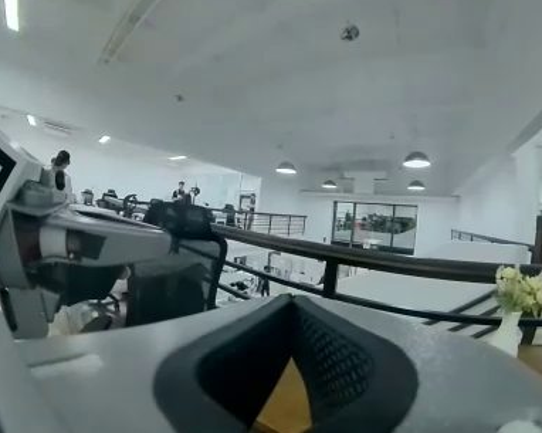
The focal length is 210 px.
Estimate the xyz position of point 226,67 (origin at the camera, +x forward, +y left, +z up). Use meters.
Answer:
(3.125, 0.815, 2.519)

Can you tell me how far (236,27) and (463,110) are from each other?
4237 mm

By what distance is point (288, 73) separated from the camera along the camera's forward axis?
310.0 centimetres

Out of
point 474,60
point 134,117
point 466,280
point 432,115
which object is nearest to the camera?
point 466,280

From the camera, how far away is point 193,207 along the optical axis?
3.642 ft

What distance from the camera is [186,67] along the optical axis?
3142 mm

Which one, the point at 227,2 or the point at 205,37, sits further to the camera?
the point at 205,37

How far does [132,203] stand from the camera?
2192mm

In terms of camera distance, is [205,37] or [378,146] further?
[378,146]

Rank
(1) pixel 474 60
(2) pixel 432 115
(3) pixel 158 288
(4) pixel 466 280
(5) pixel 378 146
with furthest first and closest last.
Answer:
(5) pixel 378 146
(2) pixel 432 115
(1) pixel 474 60
(3) pixel 158 288
(4) pixel 466 280

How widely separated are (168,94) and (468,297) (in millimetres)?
5579

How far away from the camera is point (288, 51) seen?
8.681 ft

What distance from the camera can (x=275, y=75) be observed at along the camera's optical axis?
3.216m

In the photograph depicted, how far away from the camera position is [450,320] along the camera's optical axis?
0.661 meters

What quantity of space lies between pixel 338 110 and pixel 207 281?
4116 millimetres

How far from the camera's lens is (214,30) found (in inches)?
92.82

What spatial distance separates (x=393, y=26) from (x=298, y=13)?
123.7 centimetres

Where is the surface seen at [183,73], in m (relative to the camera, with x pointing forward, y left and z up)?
(3.291, 1.657, 2.569)

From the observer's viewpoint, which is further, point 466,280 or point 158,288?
point 158,288

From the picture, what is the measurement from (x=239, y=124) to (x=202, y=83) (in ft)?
4.362

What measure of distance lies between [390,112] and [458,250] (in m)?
3.108

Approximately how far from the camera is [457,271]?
64.2cm

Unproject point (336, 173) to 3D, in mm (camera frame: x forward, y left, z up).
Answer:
(5957, -1928, 1236)
